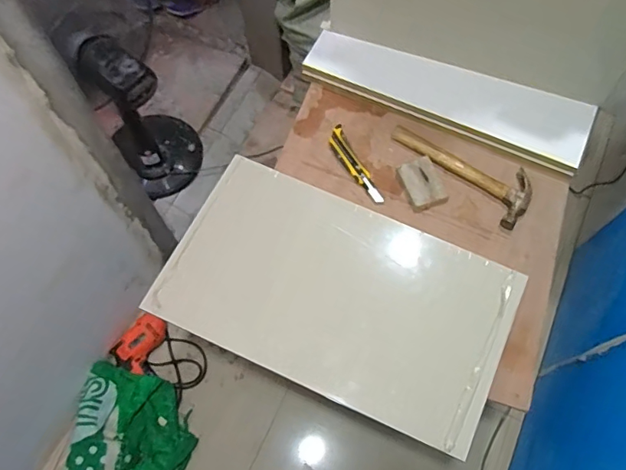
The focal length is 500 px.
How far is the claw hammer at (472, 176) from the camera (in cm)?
107.0
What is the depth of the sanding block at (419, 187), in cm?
104.8
